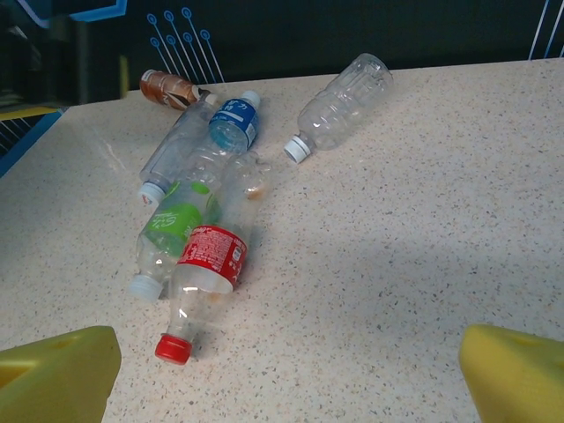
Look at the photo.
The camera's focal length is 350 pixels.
### Are the robot's fingers to the left of the blue-label bottle at pixel (234, 122)? Answer yes or no.
no

### In terms of the image's left and right, which way does the red-label bottle at pixel (206, 265) go to reach the unlabelled bottle at pixel (338, 107)?
right

### In the camera view, which way is the unlabelled bottle at pixel (338, 107) from the green-label bottle at pixel (177, 221): left or right?
right

### Which way, left or right, should the unlabelled bottle at pixel (338, 107) be dragged across the image to reach the plastic bottles at pixel (211, 193)?
left

### Would the fingertips stop short of the blue-label bottle at pixel (234, 122) with the gripper advancing 80 centimeters? Answer yes or no.
no

### Which way, up or down in the image, would the blue-label bottle at pixel (234, 122) have to slide to end up at the green-label bottle at pixel (177, 221)?
down

